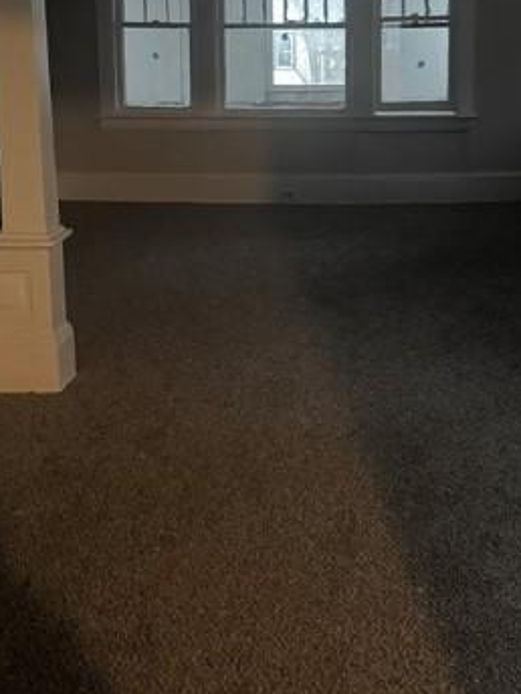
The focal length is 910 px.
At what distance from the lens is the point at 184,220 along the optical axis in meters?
6.24

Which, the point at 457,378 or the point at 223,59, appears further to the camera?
the point at 223,59

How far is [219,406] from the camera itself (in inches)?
136

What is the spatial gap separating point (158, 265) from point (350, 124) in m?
2.10

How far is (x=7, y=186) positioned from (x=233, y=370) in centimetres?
114

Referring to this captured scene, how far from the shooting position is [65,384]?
3641 millimetres

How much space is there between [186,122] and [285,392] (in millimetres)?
3628

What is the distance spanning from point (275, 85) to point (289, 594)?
4969mm

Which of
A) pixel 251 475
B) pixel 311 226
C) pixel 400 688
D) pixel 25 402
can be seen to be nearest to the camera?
pixel 400 688

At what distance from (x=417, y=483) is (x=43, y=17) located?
2.12 m

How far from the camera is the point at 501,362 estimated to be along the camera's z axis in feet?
12.3

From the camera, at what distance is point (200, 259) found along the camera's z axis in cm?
533

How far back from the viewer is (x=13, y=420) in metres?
3.39

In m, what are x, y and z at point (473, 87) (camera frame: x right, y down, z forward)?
(1.54, -1.87, 6.34)

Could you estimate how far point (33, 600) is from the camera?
238cm

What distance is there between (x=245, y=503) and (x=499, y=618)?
0.83m

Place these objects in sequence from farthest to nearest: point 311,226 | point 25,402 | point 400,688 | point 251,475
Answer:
point 311,226, point 25,402, point 251,475, point 400,688

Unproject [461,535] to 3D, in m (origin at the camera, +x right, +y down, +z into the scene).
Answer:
(0.55, 0.50, 2.59)

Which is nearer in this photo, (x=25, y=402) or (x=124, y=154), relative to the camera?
(x=25, y=402)

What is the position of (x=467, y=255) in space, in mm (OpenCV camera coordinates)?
(1209, -539, 5258)

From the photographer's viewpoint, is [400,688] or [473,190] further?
[473,190]

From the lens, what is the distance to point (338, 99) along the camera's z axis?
6.61 metres

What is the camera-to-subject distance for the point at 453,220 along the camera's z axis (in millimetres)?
6062
